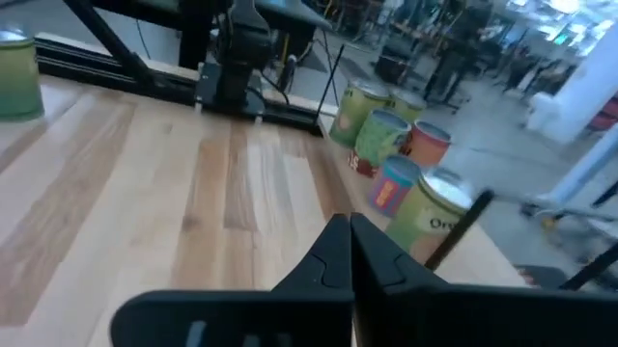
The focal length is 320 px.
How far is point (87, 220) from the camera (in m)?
0.305
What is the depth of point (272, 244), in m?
0.360
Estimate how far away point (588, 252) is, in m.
2.531
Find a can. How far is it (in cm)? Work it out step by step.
Position in the image: (365, 94)
Edges: (332, 139), (376, 82)
Size in pixels = √((376 - 332)² + (139 - 82)²) = 72 px
Actual size ≈ 11.5 cm
Depth = focal length · actual size / size in pixels = 320 · 11.5 / 72 = 51.1 cm
